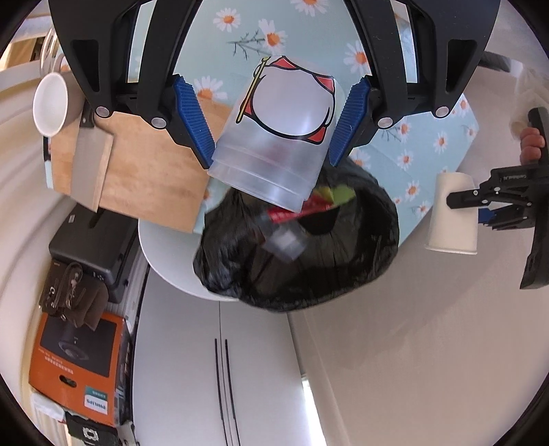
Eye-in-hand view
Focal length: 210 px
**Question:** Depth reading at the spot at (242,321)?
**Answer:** 48.6 inches

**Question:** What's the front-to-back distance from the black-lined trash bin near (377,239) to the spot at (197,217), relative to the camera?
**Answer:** 4.2 inches

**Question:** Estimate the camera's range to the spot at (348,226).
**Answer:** 14.6 inches

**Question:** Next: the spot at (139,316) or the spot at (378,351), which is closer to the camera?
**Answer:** The spot at (378,351)

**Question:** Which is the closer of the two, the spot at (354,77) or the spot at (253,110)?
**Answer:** The spot at (253,110)

